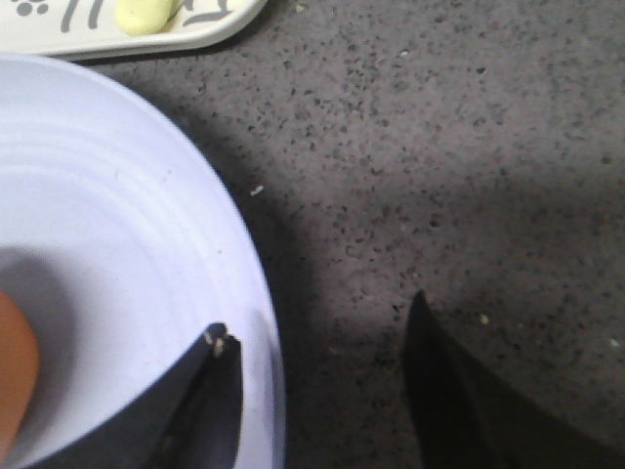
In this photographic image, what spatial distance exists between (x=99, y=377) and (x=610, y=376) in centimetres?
15.5

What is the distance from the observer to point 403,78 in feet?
0.550

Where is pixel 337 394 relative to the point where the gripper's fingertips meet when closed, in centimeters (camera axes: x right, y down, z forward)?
(0.5, 2.0, 3.0)

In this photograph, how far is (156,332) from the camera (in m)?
0.156

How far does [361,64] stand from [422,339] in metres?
0.108

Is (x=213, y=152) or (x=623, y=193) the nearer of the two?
(x=623, y=193)

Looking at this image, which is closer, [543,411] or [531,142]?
[543,411]

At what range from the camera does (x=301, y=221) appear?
16.2cm

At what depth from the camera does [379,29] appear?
0.174 m

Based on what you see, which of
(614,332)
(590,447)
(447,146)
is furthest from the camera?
(447,146)

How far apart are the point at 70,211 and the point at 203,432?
5.09 inches

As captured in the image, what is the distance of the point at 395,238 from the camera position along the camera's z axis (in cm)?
15.5

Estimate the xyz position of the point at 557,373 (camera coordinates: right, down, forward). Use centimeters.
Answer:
(7.0, 4.3, 13.8)

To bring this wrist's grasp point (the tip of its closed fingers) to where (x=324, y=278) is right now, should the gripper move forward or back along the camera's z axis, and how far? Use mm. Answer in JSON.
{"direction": "forward", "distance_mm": 39}

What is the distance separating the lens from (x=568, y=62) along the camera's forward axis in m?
0.159

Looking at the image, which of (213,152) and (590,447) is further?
(213,152)

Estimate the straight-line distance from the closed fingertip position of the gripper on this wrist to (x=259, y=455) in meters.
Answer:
0.030

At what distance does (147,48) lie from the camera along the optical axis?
180 millimetres

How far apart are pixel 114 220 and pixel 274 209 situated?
0.056m

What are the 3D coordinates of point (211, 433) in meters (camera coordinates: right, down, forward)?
(-0.015, 0.031, 0.072)

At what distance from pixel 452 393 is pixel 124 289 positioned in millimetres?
119

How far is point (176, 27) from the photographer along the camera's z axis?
0.598ft

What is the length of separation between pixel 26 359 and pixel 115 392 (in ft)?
0.095

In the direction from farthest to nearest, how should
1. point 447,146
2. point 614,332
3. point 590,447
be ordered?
point 447,146 → point 614,332 → point 590,447

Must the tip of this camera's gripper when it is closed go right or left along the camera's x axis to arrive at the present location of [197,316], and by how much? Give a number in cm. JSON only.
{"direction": "left", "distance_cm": 3.8}

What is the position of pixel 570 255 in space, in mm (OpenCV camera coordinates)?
(78, 10, 145)

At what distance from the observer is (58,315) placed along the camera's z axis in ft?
0.554
